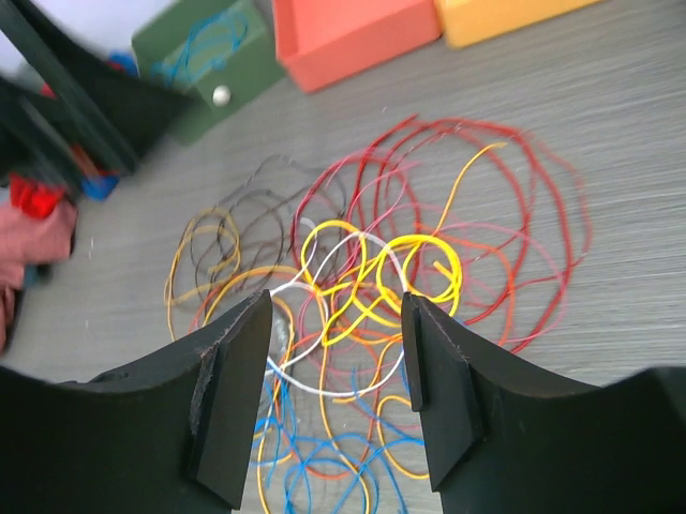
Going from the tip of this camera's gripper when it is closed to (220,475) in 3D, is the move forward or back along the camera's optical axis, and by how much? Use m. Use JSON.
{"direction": "back", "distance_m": 0.057}

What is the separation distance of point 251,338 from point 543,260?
30.1cm

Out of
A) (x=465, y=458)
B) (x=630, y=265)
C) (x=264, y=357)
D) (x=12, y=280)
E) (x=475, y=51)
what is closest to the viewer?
(x=465, y=458)

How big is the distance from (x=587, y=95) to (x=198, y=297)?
44.6 cm

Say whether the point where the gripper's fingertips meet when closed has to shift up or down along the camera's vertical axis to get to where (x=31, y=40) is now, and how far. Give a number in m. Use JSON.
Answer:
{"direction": "up", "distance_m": 0.115}

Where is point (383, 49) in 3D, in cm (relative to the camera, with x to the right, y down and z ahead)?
(4.3, -23.1, 46.5)

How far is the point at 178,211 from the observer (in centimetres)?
53.9

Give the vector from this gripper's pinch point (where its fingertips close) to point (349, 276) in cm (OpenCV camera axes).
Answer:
(0.8, 0.2, 26.0)

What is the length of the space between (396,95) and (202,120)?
25.7 centimetres

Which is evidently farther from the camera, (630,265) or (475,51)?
(475,51)

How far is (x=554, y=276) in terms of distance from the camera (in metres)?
0.34

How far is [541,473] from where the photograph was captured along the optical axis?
5.6 centimetres

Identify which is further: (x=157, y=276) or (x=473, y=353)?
(x=157, y=276)

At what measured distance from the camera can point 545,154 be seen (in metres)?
0.38

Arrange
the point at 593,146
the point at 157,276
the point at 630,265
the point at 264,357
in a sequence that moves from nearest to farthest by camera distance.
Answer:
the point at 264,357 < the point at 630,265 < the point at 593,146 < the point at 157,276

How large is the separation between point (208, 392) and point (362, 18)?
21.37 inches

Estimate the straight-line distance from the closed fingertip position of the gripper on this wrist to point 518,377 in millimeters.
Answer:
80

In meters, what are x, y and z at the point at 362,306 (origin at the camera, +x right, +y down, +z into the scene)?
(0.017, 0.047, 0.393)

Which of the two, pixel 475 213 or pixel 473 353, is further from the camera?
pixel 475 213

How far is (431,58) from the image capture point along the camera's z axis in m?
0.46

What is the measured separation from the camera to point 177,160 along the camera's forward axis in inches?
22.56

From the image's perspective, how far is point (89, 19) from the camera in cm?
67.0

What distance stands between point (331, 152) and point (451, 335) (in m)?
0.40

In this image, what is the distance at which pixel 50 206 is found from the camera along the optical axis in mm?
595

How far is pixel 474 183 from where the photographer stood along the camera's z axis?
0.40 meters

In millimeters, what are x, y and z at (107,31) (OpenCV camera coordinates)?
(-393, -373, 688)

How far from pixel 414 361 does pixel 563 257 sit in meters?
0.26
